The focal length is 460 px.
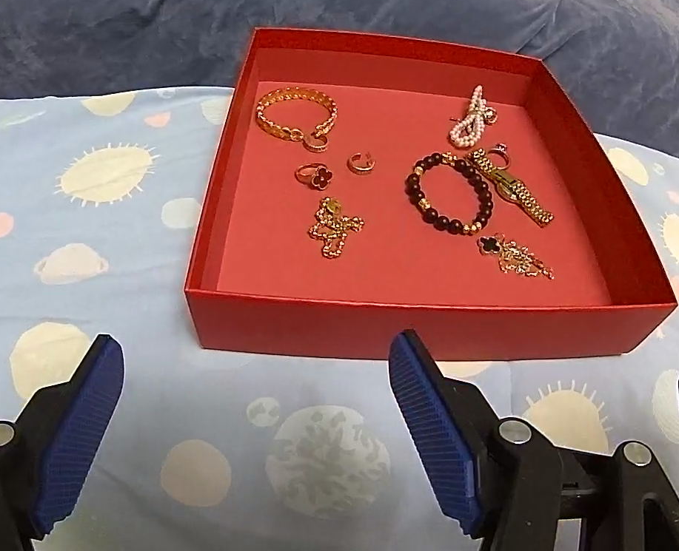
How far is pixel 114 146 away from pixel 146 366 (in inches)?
6.63

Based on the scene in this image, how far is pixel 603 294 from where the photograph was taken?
253 mm

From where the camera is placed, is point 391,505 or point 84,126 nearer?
point 391,505

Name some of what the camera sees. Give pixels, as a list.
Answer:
- shallow red box [426,323]
- gold chain bracelet [297,115]
- gold watch band [514,186]
- dark bead bracelet [449,191]

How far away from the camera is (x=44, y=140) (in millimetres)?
271

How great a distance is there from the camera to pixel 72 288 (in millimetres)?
211

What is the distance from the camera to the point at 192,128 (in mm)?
299

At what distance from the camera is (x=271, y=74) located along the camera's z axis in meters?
0.337

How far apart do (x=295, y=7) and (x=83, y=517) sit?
0.711 meters

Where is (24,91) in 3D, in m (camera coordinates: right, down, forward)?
(-0.586, -0.343, 0.665)

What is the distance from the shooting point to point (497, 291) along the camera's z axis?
0.814 ft

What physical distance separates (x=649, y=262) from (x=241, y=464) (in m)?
0.231

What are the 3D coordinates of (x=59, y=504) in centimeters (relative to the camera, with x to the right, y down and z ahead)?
(-4.6, 4.2, 6.2)

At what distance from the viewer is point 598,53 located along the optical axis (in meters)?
0.684

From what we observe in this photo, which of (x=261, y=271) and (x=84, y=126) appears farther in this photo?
(x=84, y=126)

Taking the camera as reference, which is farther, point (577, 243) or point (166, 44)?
point (166, 44)

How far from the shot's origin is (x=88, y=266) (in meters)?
0.220

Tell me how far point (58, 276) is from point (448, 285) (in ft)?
0.692
